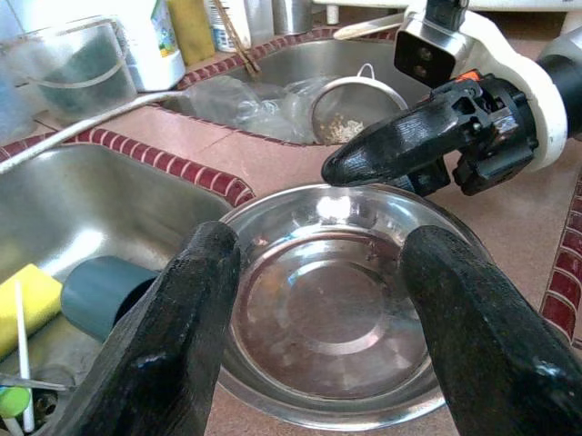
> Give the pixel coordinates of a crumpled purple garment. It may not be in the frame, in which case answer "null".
null
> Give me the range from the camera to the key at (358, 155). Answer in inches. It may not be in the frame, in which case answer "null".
null
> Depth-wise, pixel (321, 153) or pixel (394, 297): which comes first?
Pixel (394, 297)
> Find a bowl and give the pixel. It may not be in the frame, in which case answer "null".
(327, 337)
